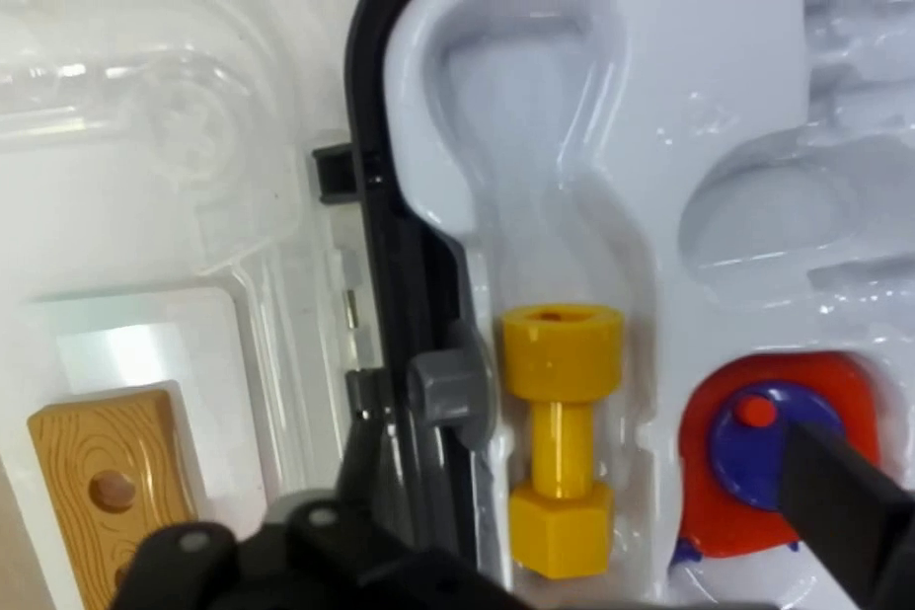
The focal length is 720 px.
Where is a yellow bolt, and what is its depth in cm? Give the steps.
Pixel: (563, 337)
Endpoints: (562, 304), (562, 577)
Span in pixels = 577 - 304 = 273 px
Physical span ≈ 7.0 cm
Distance = focal length × physical span / span in pixels = 720 × 7.0 / 273 = 18.5 cm
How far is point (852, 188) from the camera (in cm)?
18.7
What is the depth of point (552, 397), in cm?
17.4
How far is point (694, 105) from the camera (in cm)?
16.9
